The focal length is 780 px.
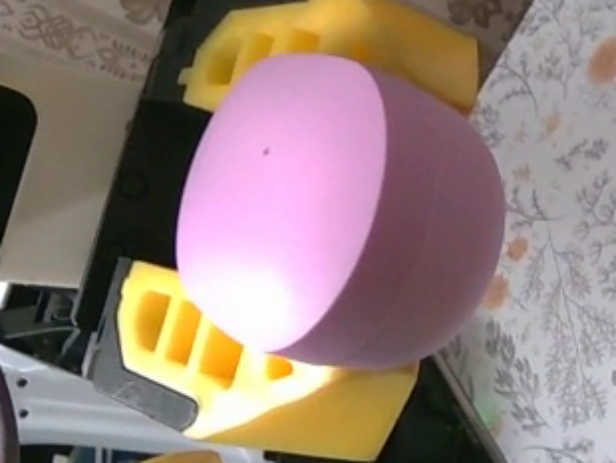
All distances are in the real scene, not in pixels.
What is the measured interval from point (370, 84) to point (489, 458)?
49.2 cm

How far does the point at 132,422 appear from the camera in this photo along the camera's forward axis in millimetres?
497

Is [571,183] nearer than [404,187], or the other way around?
[404,187]

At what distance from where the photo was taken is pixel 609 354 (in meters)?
0.480

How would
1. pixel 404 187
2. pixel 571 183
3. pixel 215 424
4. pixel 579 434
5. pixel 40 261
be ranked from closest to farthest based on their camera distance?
pixel 404 187 → pixel 215 424 → pixel 40 261 → pixel 579 434 → pixel 571 183

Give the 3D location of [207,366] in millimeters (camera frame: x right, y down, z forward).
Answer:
(-18, 26, 155)

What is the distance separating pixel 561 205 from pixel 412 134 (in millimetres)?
493

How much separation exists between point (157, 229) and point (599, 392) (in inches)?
14.67

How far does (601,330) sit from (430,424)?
0.474 ft

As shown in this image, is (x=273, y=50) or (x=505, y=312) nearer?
(x=273, y=50)

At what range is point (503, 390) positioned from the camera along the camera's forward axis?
0.559m

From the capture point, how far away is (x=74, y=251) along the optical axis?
0.646 ft

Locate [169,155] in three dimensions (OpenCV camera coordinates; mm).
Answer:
(-32, -18, 194)

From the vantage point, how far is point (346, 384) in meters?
0.126

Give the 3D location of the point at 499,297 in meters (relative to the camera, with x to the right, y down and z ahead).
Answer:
(0.150, 0.052, 0.598)

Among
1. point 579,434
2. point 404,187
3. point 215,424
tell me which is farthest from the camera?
point 579,434

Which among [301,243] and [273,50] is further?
[273,50]

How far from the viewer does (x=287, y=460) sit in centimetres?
51.0

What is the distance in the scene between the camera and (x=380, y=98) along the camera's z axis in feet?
0.351

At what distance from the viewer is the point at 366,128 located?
0.107 m

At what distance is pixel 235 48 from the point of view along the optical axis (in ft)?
0.572

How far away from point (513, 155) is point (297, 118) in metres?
0.550
